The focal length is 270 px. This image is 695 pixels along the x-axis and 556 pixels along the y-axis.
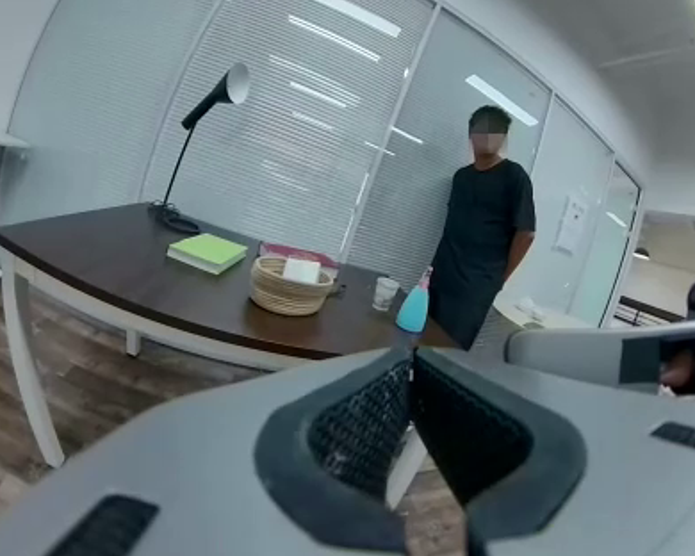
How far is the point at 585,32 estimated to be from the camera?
114.5 centimetres

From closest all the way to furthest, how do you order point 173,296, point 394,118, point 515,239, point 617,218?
point 173,296, point 515,239, point 394,118, point 617,218

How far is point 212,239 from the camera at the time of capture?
893mm

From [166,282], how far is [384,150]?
3.745 ft

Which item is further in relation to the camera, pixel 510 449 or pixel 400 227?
pixel 400 227

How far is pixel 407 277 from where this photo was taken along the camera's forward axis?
1.540 m

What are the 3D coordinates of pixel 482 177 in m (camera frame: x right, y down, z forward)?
(0.632, -0.470, 1.103)

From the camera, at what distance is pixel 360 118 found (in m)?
1.214

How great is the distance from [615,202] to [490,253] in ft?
7.601

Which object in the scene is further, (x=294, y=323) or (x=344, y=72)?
(x=344, y=72)

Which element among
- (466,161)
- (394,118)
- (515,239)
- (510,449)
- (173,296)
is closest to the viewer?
(510,449)

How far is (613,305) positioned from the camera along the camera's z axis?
225.3 centimetres

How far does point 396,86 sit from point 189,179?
1.143 m

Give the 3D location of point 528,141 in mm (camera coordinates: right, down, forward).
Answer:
(1227, -916, 1411)

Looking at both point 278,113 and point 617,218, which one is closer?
point 278,113

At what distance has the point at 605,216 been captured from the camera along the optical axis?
1844mm

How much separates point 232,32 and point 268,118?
49.3cm

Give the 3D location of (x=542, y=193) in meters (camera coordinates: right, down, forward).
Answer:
(1.419, -0.582, 1.565)

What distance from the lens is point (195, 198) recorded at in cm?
120.6

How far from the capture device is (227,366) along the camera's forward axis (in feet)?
4.844

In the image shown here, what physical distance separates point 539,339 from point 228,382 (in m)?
1.536

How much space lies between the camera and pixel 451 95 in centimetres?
123.5

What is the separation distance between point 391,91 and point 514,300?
5.253 feet
